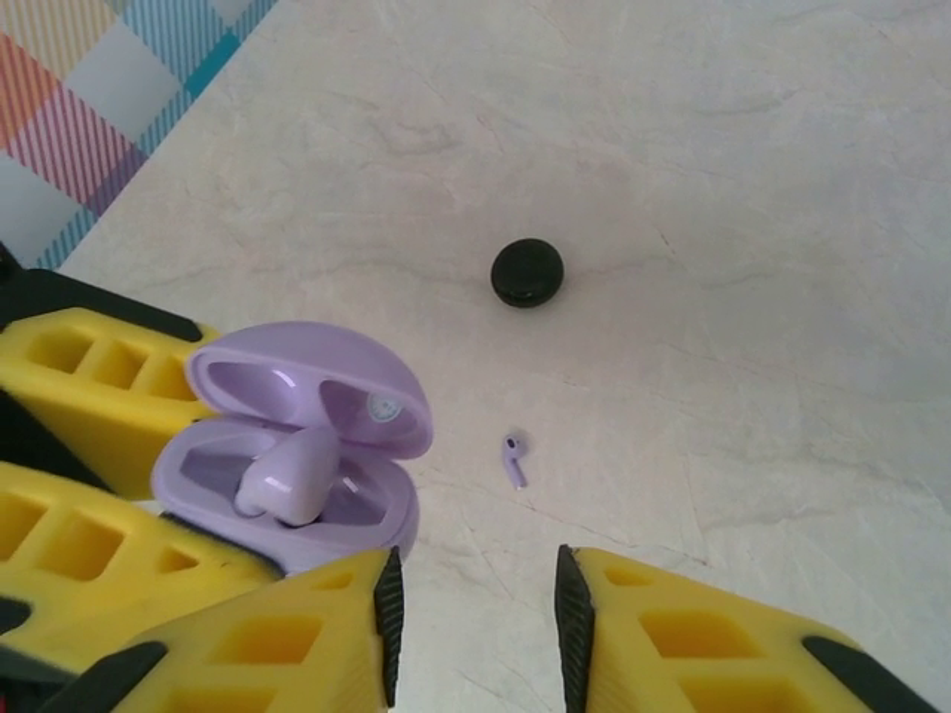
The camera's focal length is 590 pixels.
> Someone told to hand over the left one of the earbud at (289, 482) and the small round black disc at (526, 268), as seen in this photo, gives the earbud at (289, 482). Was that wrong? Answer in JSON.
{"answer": "no"}
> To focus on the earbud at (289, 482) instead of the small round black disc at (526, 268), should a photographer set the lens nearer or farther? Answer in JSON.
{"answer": "nearer"}
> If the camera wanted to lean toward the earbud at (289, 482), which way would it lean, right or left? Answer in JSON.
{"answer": "left"}
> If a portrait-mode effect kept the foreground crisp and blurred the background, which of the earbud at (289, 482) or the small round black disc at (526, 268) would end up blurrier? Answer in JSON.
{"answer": "the small round black disc"}
